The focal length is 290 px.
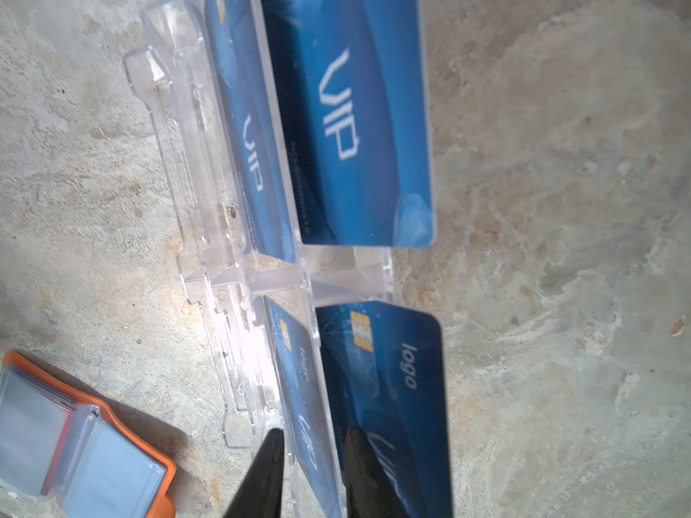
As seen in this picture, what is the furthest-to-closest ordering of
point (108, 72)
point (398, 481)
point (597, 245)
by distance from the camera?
1. point (597, 245)
2. point (108, 72)
3. point (398, 481)

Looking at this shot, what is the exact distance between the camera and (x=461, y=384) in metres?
0.19

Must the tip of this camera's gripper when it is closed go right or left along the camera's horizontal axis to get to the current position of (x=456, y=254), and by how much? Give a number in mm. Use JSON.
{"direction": "right", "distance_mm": 75}

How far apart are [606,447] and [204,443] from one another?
0.27 m

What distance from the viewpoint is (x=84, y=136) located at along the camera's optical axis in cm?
15.7

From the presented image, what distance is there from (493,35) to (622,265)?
5.28 inches

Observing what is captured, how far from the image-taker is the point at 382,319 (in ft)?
0.26

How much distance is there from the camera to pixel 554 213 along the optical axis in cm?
17.5

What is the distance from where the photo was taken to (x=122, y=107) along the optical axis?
0.510 ft

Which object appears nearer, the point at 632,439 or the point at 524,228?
the point at 524,228

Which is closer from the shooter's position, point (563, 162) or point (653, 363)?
point (563, 162)

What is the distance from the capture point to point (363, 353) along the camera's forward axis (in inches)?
3.49

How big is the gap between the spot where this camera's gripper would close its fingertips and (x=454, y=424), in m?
0.14

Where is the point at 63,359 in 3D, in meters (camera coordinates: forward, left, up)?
(0.180, 0.202, -0.067)

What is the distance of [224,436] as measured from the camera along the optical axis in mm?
195

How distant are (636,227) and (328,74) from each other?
0.19 m

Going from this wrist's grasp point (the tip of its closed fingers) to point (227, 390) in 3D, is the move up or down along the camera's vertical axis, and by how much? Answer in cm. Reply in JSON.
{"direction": "down", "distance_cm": 2.9}

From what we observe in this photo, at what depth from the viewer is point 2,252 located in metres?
0.17

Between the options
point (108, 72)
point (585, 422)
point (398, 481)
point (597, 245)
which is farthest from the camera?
point (585, 422)

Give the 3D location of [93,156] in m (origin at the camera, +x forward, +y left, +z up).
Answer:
(0.159, 0.150, 0.057)

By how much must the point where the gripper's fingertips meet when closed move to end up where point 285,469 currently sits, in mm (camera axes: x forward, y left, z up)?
(110, 31, -88)

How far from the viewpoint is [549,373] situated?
0.630 feet

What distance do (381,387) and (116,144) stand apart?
189 millimetres

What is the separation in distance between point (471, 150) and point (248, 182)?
122mm

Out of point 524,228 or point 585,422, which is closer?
point 524,228

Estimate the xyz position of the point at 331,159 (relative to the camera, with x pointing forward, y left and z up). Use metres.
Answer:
(0.079, 0.005, 0.024)

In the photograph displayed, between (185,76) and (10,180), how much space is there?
0.424ft
